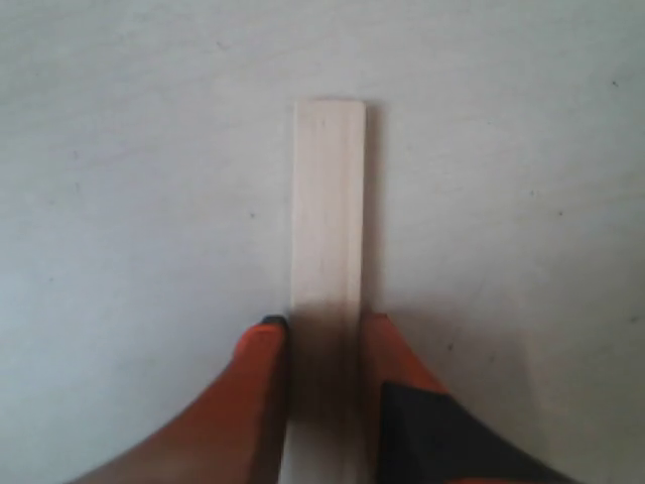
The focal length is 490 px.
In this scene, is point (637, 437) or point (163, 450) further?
point (637, 437)

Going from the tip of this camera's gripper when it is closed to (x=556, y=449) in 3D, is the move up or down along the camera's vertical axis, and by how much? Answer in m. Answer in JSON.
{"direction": "down", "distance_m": 0.027}

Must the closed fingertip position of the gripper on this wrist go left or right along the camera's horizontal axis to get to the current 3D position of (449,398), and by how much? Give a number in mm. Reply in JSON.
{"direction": "right", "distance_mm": 20}

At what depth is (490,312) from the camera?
130 millimetres

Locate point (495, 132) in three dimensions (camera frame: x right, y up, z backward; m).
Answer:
(0.046, 0.023, -0.131)

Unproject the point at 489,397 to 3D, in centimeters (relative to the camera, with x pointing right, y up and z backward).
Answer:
(4.4, -4.6, -13.0)

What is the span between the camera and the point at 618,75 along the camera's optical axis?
0.427 feet

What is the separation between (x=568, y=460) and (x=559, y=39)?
0.358ft

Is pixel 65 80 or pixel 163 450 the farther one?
pixel 65 80

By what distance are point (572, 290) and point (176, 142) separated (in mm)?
111

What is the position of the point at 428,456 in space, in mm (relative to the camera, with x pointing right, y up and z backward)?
(14, -31, -65)

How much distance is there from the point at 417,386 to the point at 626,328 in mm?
77

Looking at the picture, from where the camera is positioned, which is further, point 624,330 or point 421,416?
point 624,330

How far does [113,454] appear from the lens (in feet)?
0.428

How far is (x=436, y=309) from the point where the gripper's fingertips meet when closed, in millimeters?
32

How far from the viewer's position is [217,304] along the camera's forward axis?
13.1cm

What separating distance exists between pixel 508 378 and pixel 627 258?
0.144 ft

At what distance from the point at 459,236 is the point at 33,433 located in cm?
12.2

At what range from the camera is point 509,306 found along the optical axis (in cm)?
13.0

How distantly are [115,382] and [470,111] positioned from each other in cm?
11.7

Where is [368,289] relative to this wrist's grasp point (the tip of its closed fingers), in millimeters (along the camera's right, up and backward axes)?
(11, 13, -10)

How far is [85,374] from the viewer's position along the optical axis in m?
0.131

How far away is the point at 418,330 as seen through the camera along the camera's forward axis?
130 mm

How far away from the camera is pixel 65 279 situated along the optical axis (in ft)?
0.430

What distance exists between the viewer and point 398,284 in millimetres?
130
